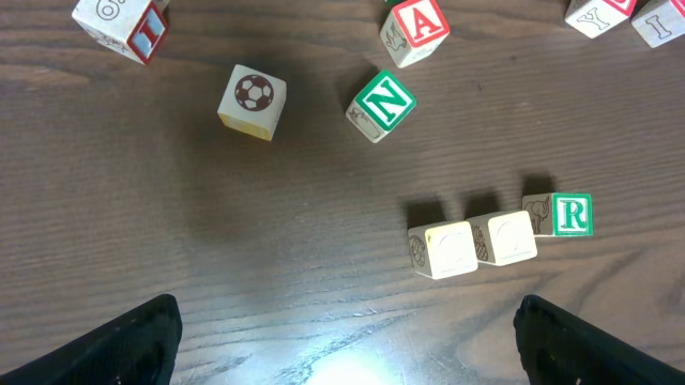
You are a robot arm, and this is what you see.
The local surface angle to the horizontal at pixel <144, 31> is 90 degrees.
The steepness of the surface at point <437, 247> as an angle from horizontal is 1 degree.
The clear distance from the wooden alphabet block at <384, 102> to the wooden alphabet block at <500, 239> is 3.0 inches.
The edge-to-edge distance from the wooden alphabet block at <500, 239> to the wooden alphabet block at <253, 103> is 5.2 inches.
